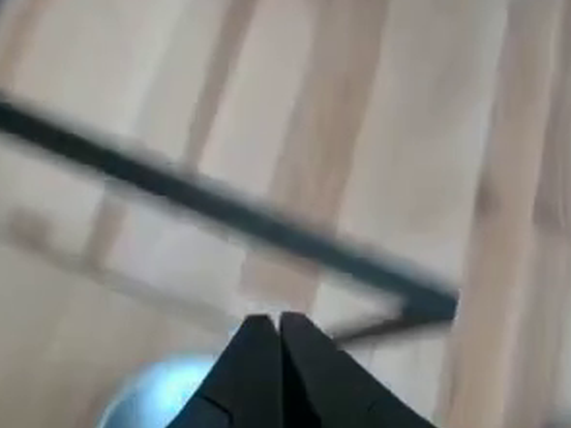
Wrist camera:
[INFO] camera range to the spot at pixel [128, 212]: 34.7 centimetres
[INFO] depth reading for the spot at pixel [442, 277]: 40.4 centimetres
[INFO] the spot at pixel [258, 301] depth (from camera): 35.7 centimetres
[INFO] sensor-to-spot at pixel [504, 126] distance: 45.9 centimetres
[INFO] the spot at pixel [568, 119] distance from viewpoint: 48.2 centimetres
[INFO] viewer distance to the spot at pixel [90, 336]: 27.5 centimetres
[INFO] distance from the spot at pixel [128, 212] to the spot at pixel [504, 126]: 26.9 centimetres
[INFO] depth of the spot at pixel [202, 136]: 37.6 centimetres
